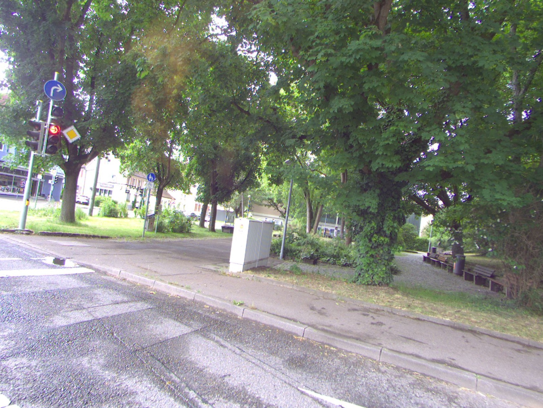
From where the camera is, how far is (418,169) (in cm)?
720

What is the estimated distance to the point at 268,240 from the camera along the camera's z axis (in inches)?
400

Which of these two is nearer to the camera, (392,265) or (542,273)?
(542,273)

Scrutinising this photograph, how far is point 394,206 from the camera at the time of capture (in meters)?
8.49

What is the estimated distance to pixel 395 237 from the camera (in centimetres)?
858

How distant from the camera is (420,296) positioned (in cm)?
843

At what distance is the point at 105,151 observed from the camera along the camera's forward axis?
594 inches

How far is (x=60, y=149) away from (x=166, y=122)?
561 cm

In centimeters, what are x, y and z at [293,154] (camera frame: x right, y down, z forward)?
(71, -157, 1124)

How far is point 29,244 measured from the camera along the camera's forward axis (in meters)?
8.54

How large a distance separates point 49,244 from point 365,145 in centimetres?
865

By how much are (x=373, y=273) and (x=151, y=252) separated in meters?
6.84

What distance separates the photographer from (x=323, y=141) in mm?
7859

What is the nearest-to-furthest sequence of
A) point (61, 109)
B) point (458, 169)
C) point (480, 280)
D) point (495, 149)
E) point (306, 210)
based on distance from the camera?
point (458, 169) → point (495, 149) → point (61, 109) → point (480, 280) → point (306, 210)

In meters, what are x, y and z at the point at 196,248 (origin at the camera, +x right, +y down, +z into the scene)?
(-3.20, 1.81, 14.13)

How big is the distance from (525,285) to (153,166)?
27.4 metres

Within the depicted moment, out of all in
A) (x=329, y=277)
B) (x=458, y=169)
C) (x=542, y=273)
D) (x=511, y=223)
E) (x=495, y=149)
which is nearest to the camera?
(x=458, y=169)

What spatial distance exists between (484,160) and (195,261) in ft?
25.1

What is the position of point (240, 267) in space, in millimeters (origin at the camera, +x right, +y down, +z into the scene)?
(-782, 1521, 8324)

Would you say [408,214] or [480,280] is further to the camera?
[480,280]

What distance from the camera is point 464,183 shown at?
6.92 m

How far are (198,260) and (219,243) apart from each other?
7.42 meters

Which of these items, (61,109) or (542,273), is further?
(61,109)
